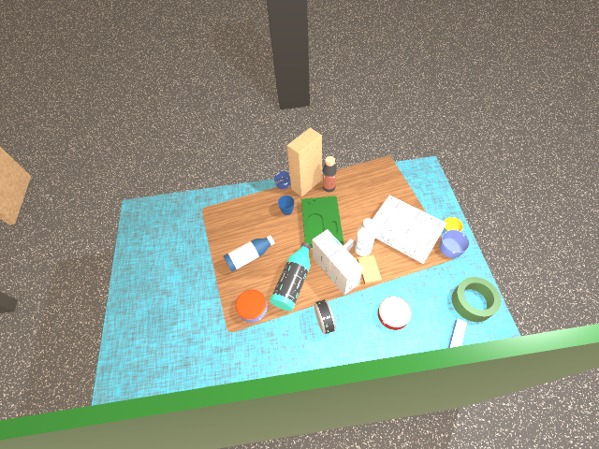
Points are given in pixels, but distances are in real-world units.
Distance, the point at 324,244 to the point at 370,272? 0.170m
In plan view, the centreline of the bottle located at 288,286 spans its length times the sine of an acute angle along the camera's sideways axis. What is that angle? 25°
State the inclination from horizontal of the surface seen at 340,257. 0°
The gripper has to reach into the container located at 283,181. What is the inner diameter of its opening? 0.054m
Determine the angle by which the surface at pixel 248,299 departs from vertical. 90°
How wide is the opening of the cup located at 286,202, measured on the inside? 0.051m
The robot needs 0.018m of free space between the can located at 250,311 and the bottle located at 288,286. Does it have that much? no
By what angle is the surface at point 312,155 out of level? 90°
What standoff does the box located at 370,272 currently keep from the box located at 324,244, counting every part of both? 0.016m
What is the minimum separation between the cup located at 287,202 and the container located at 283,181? 0.063m
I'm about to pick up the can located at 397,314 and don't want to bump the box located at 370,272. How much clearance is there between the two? 0.057m
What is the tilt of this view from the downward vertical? 32°
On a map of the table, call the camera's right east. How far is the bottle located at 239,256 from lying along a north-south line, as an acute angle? 62°
